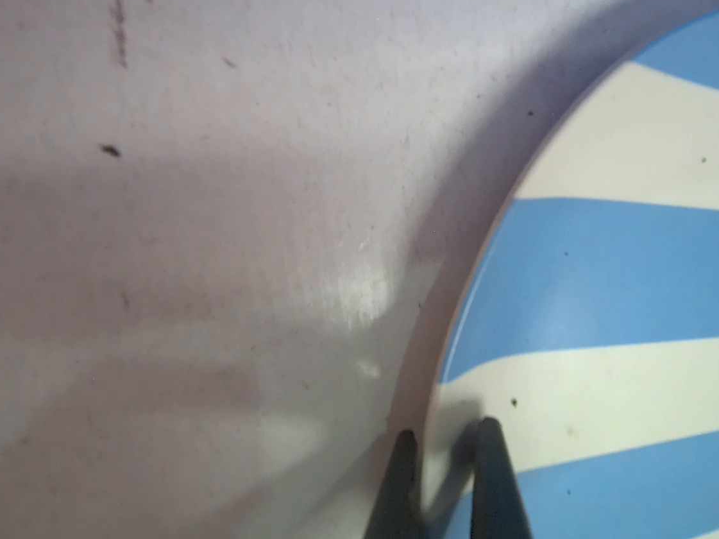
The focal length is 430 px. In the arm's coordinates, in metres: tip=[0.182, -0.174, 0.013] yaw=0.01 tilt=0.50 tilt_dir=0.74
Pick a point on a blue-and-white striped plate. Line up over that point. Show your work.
Blue-and-white striped plate: at (682, 344)
Going straight down, the gripper lands at: (413, 464)
Offset right in the picture ≈ 0.076 m
Offset up in the picture ≈ 0.015 m
Picture right, in the arm's axes = (cos(yaw), sin(yaw)) = (cos(0.01), sin(0.01)) = (1.000, 0.010)
Picture up, in the arm's axes = (-sin(yaw), cos(yaw)) = (-0.010, 1.000)
Move = offset right × picture right + offset up × picture up = 0.076 × (1.000, 0.010) + 0.015 × (-0.010, 1.000) = (0.076, 0.016) m
Goal = tip + move = (0.182, -0.174) + (0.076, 0.016) = (0.258, -0.158) m
Distance to move = √(0.076² + 0.016²) = 0.078 m
Lined up before the move (within 0.02 m)? 0.078 ≥ 0.02, so no
